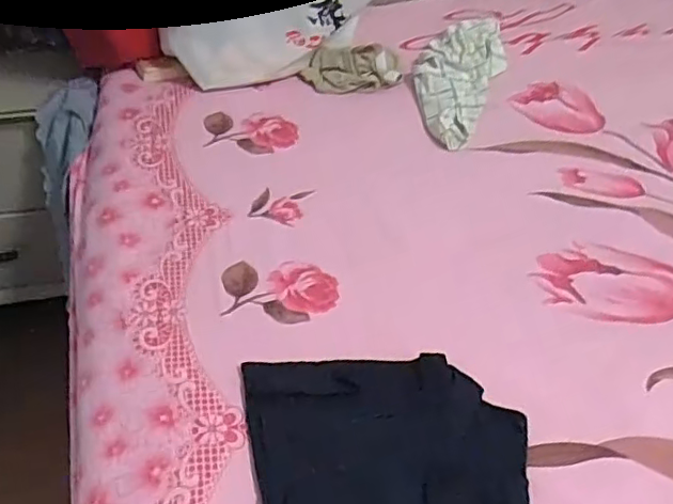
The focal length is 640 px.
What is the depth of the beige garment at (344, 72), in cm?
97.4
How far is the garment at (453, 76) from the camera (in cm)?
99.6
